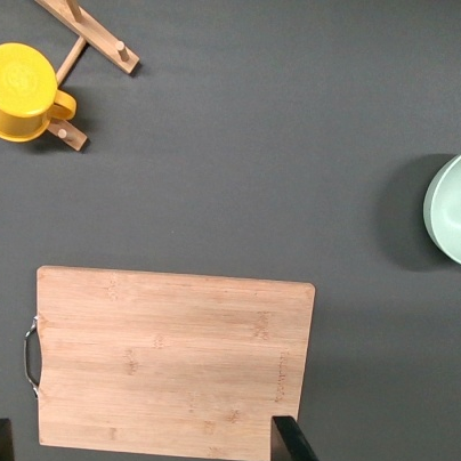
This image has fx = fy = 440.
Q1. Width across the bamboo cutting board near (166,364), please.
A1. Approximately 328 millimetres

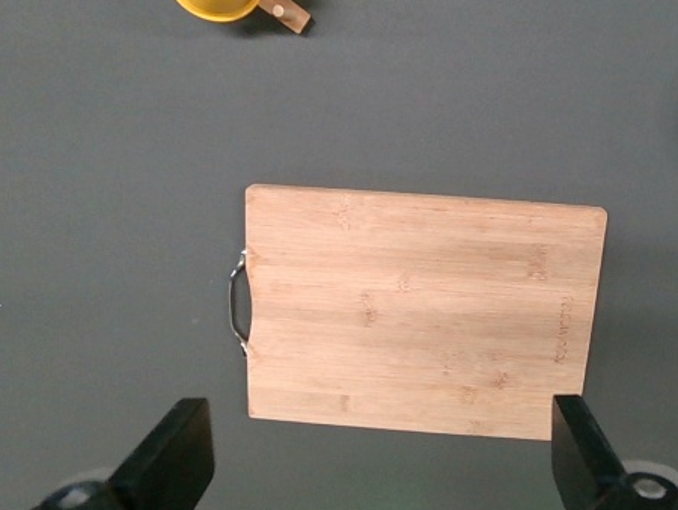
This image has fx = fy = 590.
Q2. Width across the cutting board near (410,311), please.
A2. Approximately 325 millimetres

